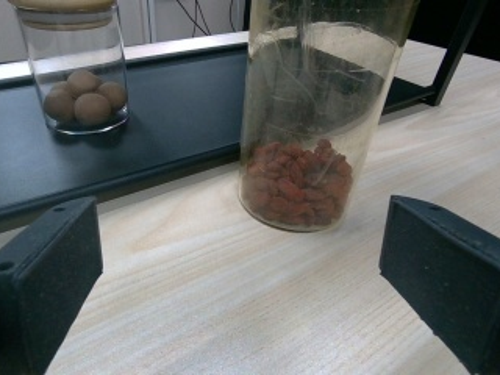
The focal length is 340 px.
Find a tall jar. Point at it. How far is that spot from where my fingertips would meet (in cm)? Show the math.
Where the fingertips would meet: pixel (244, 207), depth ≈ 11.2 cm
Tall jar: pixel (325, 42), depth ≈ 12.7 cm
Forward = object depth − fingertip depth = 12.7 − 11.2 = 1.5 cm
Right of the fingertips ≈ 3.2 cm
Down from the fingertips ≈ -6.1 cm
Straight-line distance = √(forward² + right² + down²) = √(1.5² + 3.2² + (-6.1)²) = 7.0 cm
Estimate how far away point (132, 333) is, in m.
0.134
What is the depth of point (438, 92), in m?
0.307
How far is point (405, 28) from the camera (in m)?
0.130
